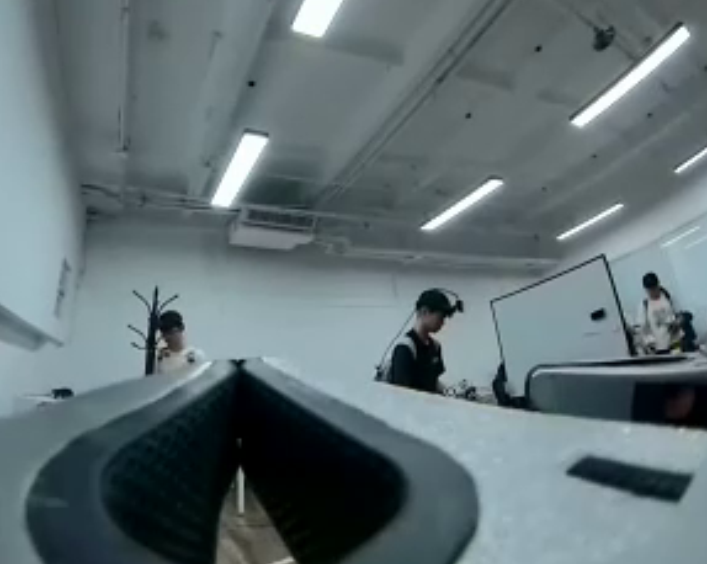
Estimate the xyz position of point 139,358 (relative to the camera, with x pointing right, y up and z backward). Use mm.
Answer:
(-2336, -984, -3863)

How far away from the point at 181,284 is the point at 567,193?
676.7 centimetres

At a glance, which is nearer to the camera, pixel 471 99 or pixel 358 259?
pixel 471 99

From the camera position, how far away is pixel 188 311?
4.282 metres

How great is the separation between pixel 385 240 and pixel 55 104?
465.7 cm

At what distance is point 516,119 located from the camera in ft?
14.193

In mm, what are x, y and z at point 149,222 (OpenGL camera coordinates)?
(-2547, 668, -4216)

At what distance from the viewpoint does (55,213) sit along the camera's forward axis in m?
2.330

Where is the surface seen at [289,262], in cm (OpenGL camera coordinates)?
(-86.1, 25.5, -516.7)

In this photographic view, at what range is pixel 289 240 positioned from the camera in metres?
4.715

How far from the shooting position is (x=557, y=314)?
3.245 meters

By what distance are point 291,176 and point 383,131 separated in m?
1.246

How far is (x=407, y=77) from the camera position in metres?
3.089

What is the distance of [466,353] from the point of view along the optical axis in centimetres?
637.1

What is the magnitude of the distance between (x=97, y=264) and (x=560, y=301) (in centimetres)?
474.5

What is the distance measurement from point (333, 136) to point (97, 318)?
3.384 m

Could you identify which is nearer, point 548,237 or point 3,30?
point 3,30

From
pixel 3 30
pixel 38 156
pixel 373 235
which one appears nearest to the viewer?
pixel 3 30

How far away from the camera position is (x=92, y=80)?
1.958m

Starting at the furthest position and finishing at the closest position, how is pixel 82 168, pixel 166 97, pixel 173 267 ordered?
pixel 173 267
pixel 82 168
pixel 166 97

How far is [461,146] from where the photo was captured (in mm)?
4654

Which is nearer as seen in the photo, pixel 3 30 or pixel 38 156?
pixel 3 30

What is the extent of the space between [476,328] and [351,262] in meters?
2.522
